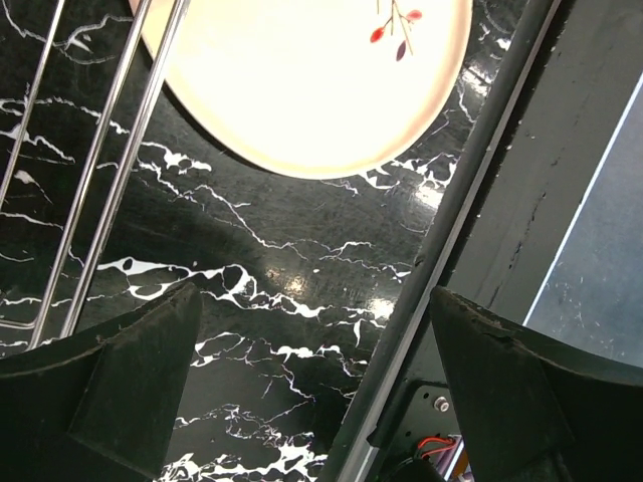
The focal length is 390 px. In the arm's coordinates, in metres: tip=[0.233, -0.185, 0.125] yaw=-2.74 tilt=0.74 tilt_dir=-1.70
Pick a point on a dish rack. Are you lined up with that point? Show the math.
Dish rack: pixel (142, 117)
Where the gripper would land if lowered straight down: (244, 233)
Offset right in the picture ≈ -0.054 m
Offset up in the picture ≈ 0.067 m
Picture right, in the arm's axes = (cos(yaw), sin(yaw)) = (cos(-2.74), sin(-2.74)) = (-0.920, -0.391)
Picture up, in the arm's axes = (-sin(yaw), cos(yaw)) = (0.391, -0.920)
Move = offset right × picture right + offset up × picture up = -0.054 × (-0.920, -0.391) + 0.067 × (0.391, -0.920) = (0.076, -0.041) m
New position = tip + move = (0.233, -0.185) + (0.076, -0.041) = (0.309, -0.226) m
Distance to move = √(0.076² + (-0.041)²) = 0.086 m
Lined up (within 0.02 m)? 0.086 ≥ 0.02, so no
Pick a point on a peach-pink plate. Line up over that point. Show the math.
Peach-pink plate: pixel (317, 89)
Where the gripper would land if lowered straight down: (244, 233)
Offset right in the picture ≈ 0.045 m
Offset up in the picture ≈ 0.088 m
Picture right, in the arm's axes = (cos(yaw), sin(yaw)) = (cos(-2.74), sin(-2.74)) = (-0.920, -0.391)
Picture up, in the arm's axes = (-sin(yaw), cos(yaw)) = (0.391, -0.920)
Move = offset right × picture right + offset up × picture up = 0.045 × (-0.920, -0.391) + 0.088 × (0.391, -0.920) = (-0.007, -0.099) m
New position = tip + move = (0.233, -0.185) + (-0.007, -0.099) = (0.226, -0.284) m
Distance to move = √((-0.007)² + (-0.099)²) = 0.099 m
Lined up before the move (within 0.02 m)? 0.099 ≥ 0.02, so no
